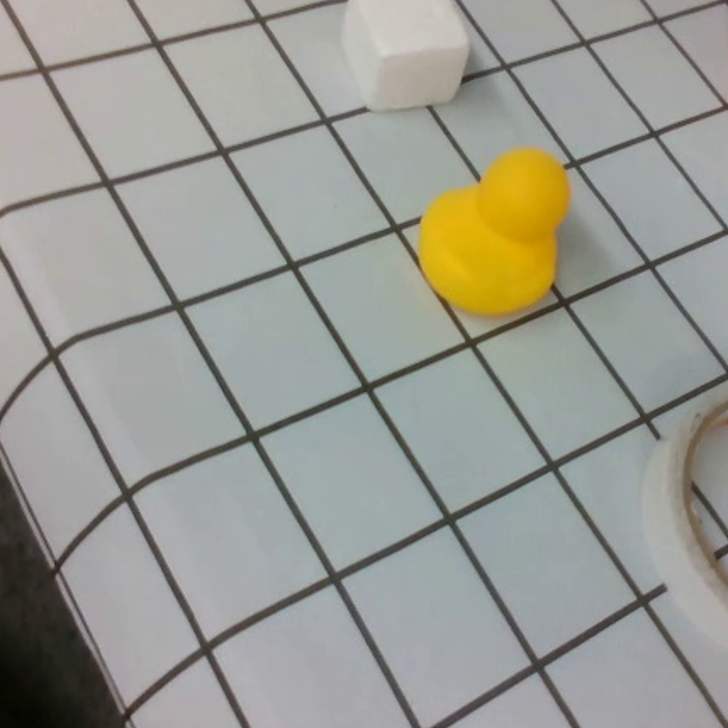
2 cm wide hole, the yellow rubber duck located at 486,231 pass or not
Write 1 for yes and 0 for no. Answer: 0
